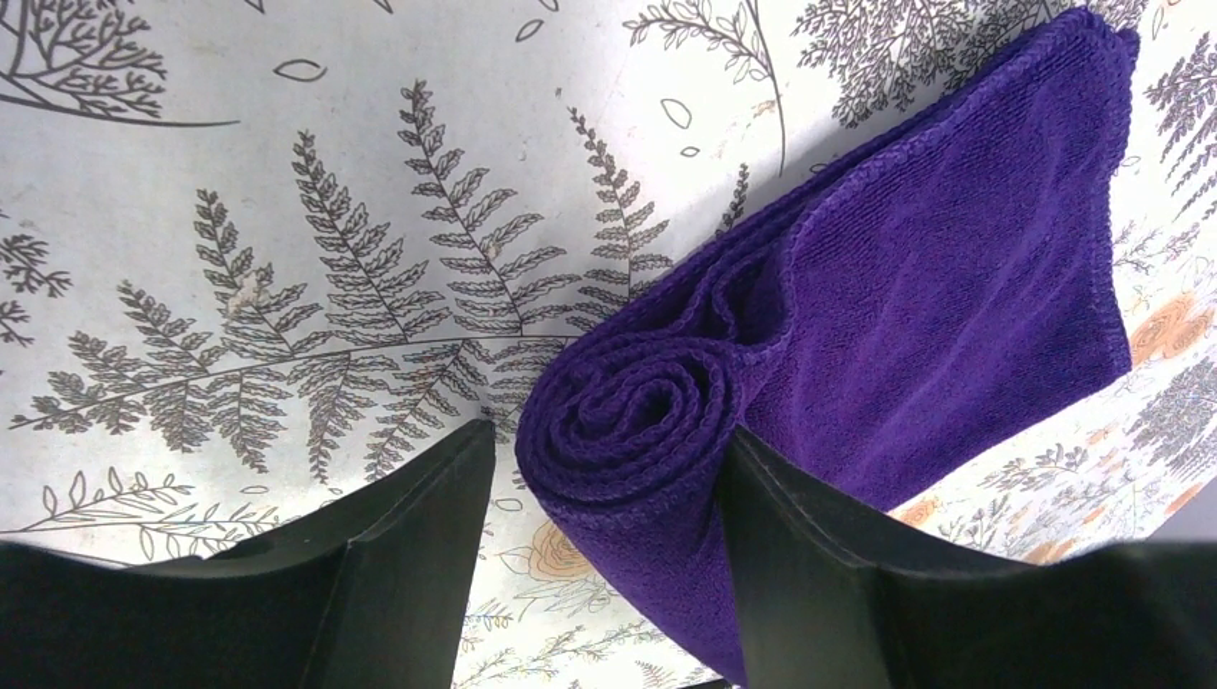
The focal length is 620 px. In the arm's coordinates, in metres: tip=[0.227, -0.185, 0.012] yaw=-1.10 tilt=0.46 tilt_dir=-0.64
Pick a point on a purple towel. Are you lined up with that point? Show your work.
Purple towel: at (889, 323)
Going straight down, the gripper lands at: (600, 431)
Gap right in the picture: about 0.088 m
Gap up in the picture: about 0.007 m
Picture right, in the arm's axes = (cos(yaw), sin(yaw)) = (cos(-1.10), sin(-1.10)) = (0.454, -0.891)
Picture up, in the arm's axes = (-sin(yaw), cos(yaw)) = (0.891, 0.454)
Move = gap right * picture right + gap up * picture up = 0.088 * (0.454, -0.891) + 0.007 * (0.891, 0.454) = (0.046, -0.075) m
Target = tip + move = (0.227, -0.185) + (0.046, -0.075) = (0.273, -0.260) m
Distance to move = sqrt(0.046^2 + (-0.075)^2) = 0.088 m
Lined up (within 0.02 m)? 0.088 >= 0.02, so no
